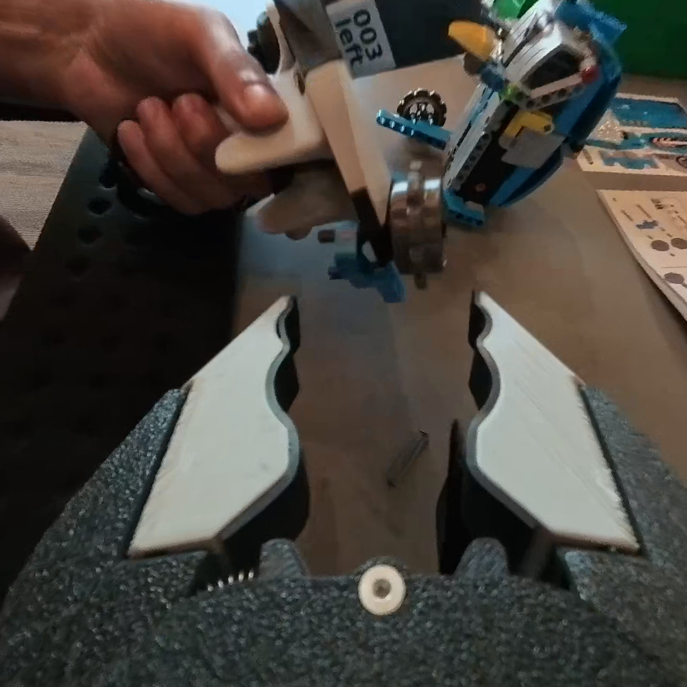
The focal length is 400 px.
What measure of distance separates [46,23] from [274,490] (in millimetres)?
260

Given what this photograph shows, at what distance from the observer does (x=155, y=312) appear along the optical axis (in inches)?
8.36

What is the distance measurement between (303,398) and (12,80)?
0.23m

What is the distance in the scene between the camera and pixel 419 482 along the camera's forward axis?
19.6cm

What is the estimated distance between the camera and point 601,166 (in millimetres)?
329

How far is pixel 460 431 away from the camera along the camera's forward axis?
0.21 metres

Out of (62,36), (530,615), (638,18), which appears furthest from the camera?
(638,18)

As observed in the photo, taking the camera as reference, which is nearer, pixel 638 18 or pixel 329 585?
pixel 329 585

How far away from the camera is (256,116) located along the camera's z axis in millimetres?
149

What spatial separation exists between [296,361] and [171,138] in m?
0.12

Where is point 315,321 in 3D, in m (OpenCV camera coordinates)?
(-0.014, -0.013, 0.239)

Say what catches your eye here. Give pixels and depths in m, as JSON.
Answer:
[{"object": "desk", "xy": [517, 253], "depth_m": 0.274}, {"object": "blue-and-grey model", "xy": [533, 104], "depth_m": 0.206}, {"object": "blue connector", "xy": [377, 277], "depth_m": 0.141}]

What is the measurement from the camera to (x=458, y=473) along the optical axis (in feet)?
0.65

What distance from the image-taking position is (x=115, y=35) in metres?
0.19

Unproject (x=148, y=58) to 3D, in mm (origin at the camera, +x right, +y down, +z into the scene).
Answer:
(-87, -130, 190)

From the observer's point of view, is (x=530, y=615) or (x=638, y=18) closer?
(x=530, y=615)

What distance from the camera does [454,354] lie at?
9.14 inches

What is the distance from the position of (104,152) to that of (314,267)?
14.8 centimetres
